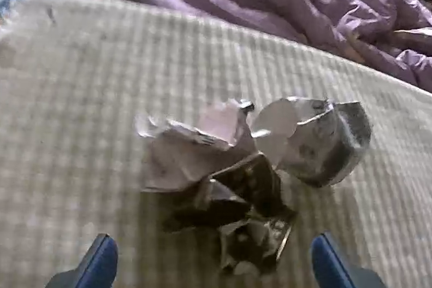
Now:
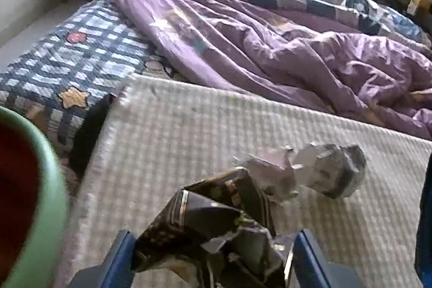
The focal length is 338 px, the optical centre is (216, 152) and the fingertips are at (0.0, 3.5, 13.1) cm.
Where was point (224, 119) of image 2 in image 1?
[150, 50]
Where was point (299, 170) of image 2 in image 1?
[262, 139]
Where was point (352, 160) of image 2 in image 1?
[351, 127]
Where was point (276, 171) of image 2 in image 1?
[219, 149]
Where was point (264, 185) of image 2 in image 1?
[194, 170]
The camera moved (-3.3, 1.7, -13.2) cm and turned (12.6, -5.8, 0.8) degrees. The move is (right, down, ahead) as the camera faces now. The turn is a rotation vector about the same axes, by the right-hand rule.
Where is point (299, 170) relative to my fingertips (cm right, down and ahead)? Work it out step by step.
Match in image 1: (262, 139)
Lens distortion: small
Corrected for the turn = (262, 139) rotated by (-12.6, 5.8, -0.8) degrees = (299, 214)
Parallax in y = 214 - 170 = 44 px
Pixels from centre = 214 - 152 = 62 px
Depth = (focal length * move down - pixels from centre * move ahead) / parallax = (338 * 1.7 - 62 * (-13.2)) / 44 = (574.6 - (-818.4)) / 44 = 1393 / 44 = 31.7 cm
Right of the camera = (x - centre x) * depth / focal length = (299 - 216) * 31.7 / 338 = 7.8 cm
Down from the camera = (y - centre y) * depth / focal length = (170 - 152) * 31.7 / 338 = 1.7 cm
Offset = (right, down, depth) - fingertips = (7.8, 1.7, 31.7) - (0.0, 3.5, 13.1) = (7.8, -1.8, 18.6) cm
Between the fingers? no
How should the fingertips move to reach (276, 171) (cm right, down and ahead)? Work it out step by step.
Match in image 1: (219, 149)
Lens distortion: small
Corrected for the turn = (219, 149) rotated by (-12.6, 5.8, -0.8) degrees = (254, 224)
Parallax in y = 224 - 171 = 53 px
Pixels from centre = 224 - 152 = 72 px
Depth = (focal length * move down - pixels from centre * move ahead) / parallax = (338 * 1.7 - 72 * (-13.2)) / 53 = (574.6 - (-950.4)) / 53 = 1525 / 53 = 28.8 cm
Right of the camera = (x - centre x) * depth / focal length = (276 - 216) * 28.8 / 338 = 5.1 cm
Down from the camera = (y - centre y) * depth / focal length = (171 - 152) * 28.8 / 338 = 1.6 cm
Offset = (right, down, depth) - fingertips = (5.1, 1.6, 28.8) - (0.0, 3.5, 13.1) = (5.1, -1.9, 15.7) cm
Between the fingers? no
